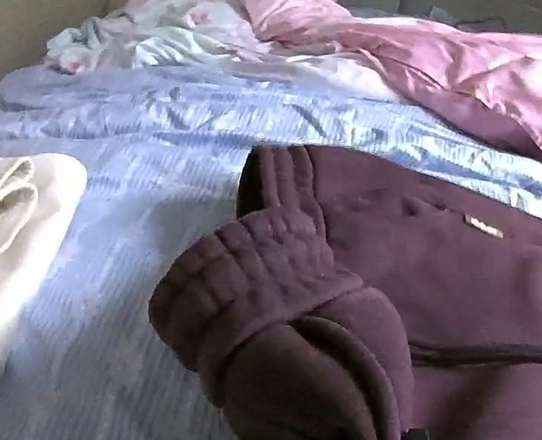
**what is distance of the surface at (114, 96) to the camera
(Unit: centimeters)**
65.2 cm.

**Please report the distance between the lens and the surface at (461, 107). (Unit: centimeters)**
63.0 cm.

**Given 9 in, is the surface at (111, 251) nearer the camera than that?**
No.

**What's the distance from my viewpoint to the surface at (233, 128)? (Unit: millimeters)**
568 mm.

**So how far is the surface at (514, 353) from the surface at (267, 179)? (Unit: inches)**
9.0 in.

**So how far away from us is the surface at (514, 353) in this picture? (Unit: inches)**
10.6 in.

